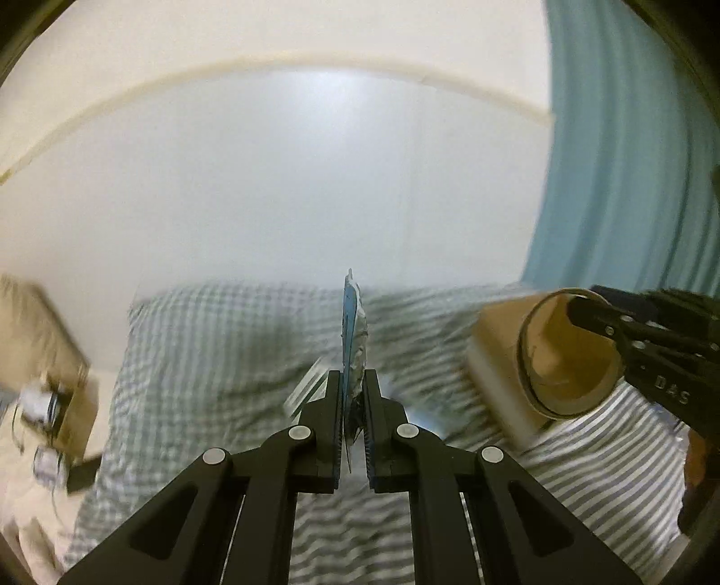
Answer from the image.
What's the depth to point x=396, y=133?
about 38.5 cm
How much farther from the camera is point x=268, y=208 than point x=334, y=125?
about 5.9 cm
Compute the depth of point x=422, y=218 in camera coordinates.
about 47.9 cm
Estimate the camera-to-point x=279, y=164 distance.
about 38.5 cm
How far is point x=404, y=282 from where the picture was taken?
about 54.8 cm
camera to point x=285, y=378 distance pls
about 39.6 cm
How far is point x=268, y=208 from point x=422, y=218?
about 27.2 cm
